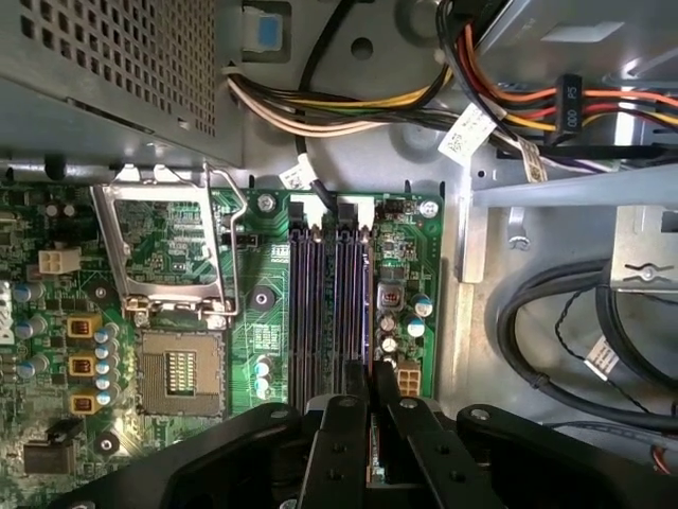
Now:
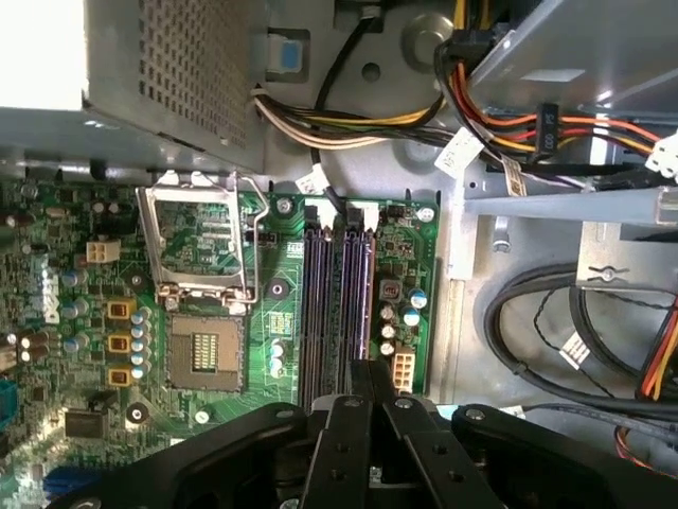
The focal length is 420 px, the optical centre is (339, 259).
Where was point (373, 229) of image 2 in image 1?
[369, 227]
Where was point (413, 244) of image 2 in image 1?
[415, 243]
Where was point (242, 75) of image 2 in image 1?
[208, 49]
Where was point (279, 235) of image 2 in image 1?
[261, 237]
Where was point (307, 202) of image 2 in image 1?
[293, 198]
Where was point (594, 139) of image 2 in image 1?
[621, 116]
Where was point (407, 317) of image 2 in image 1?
[411, 327]
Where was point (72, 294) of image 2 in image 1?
[28, 310]
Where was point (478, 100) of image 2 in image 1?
[488, 71]
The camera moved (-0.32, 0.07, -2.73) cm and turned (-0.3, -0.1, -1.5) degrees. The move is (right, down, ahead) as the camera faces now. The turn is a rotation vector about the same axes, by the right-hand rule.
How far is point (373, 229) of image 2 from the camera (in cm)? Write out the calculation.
Match in image 1: (369, 227)
Lens distortion: small
Without the rotation = (369, 227) rotated by (0.3, 0.1, 1.5) degrees = (371, 226)
Disparity in y = 226 - 229 = -3 px, too small to triangulate
Depth ≈ 20.1 cm
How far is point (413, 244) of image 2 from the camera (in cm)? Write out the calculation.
Match in image 1: (415, 243)
Lens distortion: small
Without the rotation = (415, 243) rotated by (0.3, 0.1, 1.5) degrees = (416, 243)
Disparity in x = 416 - 413 = 3 px, too small to triangulate
Depth ≈ 21.5 cm
